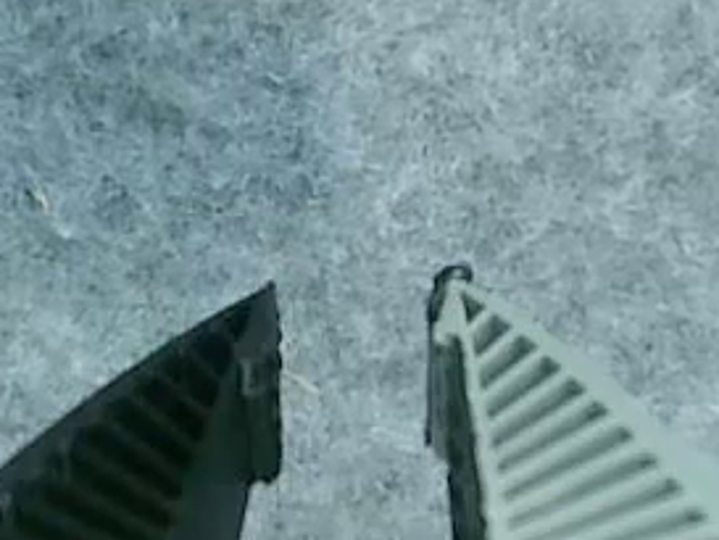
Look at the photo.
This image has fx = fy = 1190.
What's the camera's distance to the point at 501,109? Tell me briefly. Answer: Somewhere near 0.147m.
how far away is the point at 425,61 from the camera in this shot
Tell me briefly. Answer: Estimated at 0.146m.
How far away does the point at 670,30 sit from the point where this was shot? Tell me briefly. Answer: Somewhere near 0.144m.
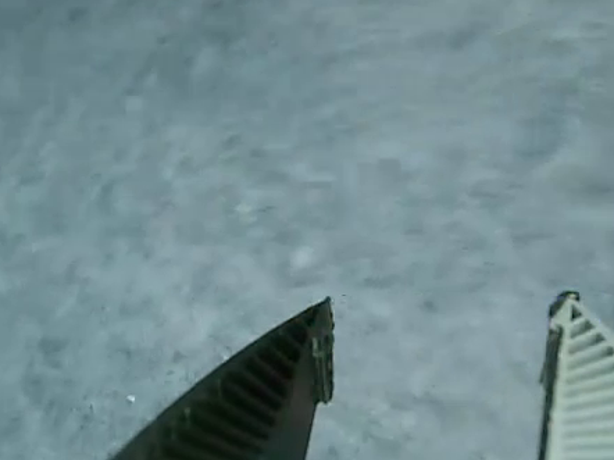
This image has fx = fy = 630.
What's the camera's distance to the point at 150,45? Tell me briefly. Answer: Somewhere near 0.190m.
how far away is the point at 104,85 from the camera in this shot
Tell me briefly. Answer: Estimated at 0.194m.
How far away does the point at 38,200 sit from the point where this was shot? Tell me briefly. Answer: Somewhere near 0.205m.
